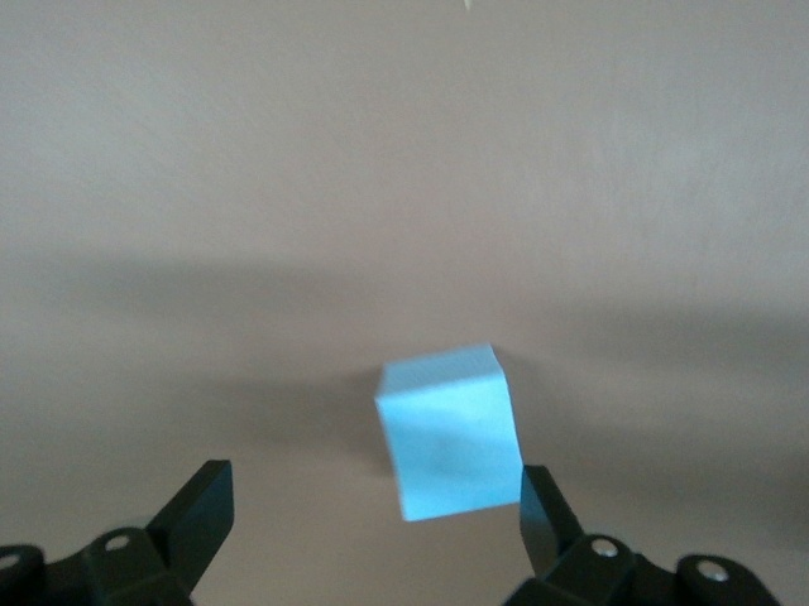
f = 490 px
Question: For alignment with the blue block at (443, 403), is a left correction of the hand required? (yes/no)
Answer: no

Question: Is the gripper going to be short of the blue block at (443, 403) even after moving 0.014m in the direction it points? (yes/no)
Answer: yes

